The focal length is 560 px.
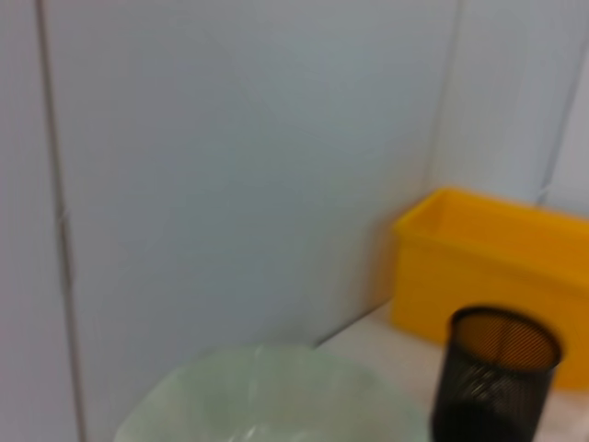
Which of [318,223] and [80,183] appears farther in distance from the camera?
[318,223]

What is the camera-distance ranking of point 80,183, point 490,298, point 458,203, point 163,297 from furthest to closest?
point 458,203
point 490,298
point 163,297
point 80,183

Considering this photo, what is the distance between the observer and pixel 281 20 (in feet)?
1.235

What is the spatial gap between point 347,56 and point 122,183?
207mm

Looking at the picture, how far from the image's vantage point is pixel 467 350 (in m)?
0.396

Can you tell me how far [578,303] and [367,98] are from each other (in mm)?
247

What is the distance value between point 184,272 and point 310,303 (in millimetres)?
167

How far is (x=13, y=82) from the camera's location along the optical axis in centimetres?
27.3

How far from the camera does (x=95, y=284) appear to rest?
34.9 centimetres

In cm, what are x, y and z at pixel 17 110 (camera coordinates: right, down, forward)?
(-13.3, -5.6, 27.9)

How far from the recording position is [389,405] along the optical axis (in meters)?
0.423

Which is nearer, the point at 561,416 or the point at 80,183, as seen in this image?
the point at 80,183

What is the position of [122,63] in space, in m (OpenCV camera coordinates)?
(-0.090, -0.087, 0.308)

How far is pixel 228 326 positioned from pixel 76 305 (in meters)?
0.141

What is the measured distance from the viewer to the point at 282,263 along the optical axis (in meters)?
0.477

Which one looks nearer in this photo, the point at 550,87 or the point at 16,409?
the point at 16,409

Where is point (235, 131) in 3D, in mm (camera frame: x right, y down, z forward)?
(-37, -63, 384)

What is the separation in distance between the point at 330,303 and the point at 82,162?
12.25 inches

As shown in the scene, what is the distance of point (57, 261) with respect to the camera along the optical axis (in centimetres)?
32.5

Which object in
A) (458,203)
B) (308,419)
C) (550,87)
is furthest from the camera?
(550,87)

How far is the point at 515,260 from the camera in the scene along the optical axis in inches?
19.43

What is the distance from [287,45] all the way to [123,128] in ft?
0.439

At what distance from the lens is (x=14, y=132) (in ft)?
0.924
